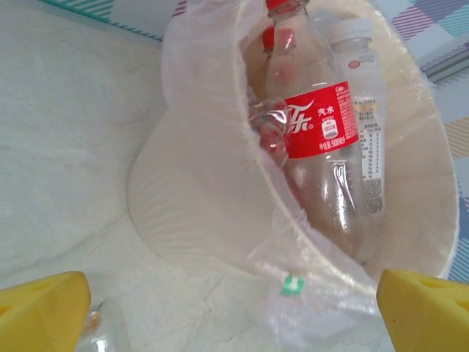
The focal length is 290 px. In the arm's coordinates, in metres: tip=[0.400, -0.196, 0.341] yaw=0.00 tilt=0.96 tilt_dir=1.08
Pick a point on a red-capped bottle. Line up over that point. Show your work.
Red-capped bottle: pixel (305, 76)
Spot straight below the gripper: (81, 284)
Gap right in the picture ≈ 0.094 m
Gap up in the picture ≈ 0.151 m
Picture right, in the arm's axes = (cos(yaw), sin(yaw)) = (cos(0.00), sin(0.00)) = (1.000, 0.000)
Picture up, in the arm's axes = (-sin(yaw), cos(yaw)) = (0.000, 1.000)
Move = gap right × picture right + gap up × picture up = 0.094 × (1.000, 0.000) + 0.151 × (0.000, 1.000) = (0.094, 0.151) m
New position = tip + move = (0.400, -0.196) + (0.094, 0.151) = (0.494, -0.045) m
Distance to move = √(0.094² + 0.151²) = 0.178 m
Already lined up (within 0.02 m)? 0.178 ≥ 0.02, so no
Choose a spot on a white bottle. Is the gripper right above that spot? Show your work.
White bottle: pixel (349, 37)
Spot straight below the gripper: (81, 284)
Gap right in the picture ≈ 0.159 m
Gap up in the picture ≈ 0.223 m
Picture right, in the arm's axes = (cos(yaw), sin(yaw)) = (cos(0.00), sin(0.00)) = (1.000, 0.000)
Picture up, in the arm's axes = (-sin(yaw), cos(yaw)) = (0.000, 1.000)
Move = gap right × picture right + gap up × picture up = 0.159 × (1.000, 0.000) + 0.223 × (0.000, 1.000) = (0.159, 0.223) m
New position = tip + move = (0.400, -0.196) + (0.159, 0.223) = (0.559, 0.027) m
Distance to move = √(0.159² + 0.223²) = 0.274 m
Lined up (within 0.02 m)? 0.274 ≥ 0.02, so no
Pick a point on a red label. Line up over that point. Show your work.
Red label: pixel (323, 127)
Spot straight below the gripper: (81, 284)
Gap right in the picture ≈ 0.102 m
Gap up in the picture ≈ 0.106 m
Picture right, in the arm's axes = (cos(yaw), sin(yaw)) = (cos(0.00), sin(0.00)) = (1.000, 0.000)
Picture up, in the arm's axes = (-sin(yaw), cos(yaw)) = (0.000, 1.000)
Move = gap right × picture right + gap up × picture up = 0.102 × (1.000, 0.000) + 0.106 × (0.000, 1.000) = (0.102, 0.106) m
New position = tip + move = (0.400, -0.196) + (0.102, 0.106) = (0.502, -0.090) m
Distance to move = √(0.102² + 0.106²) = 0.147 m
Already lined up (within 0.02 m)? 0.147 ≥ 0.02, so no
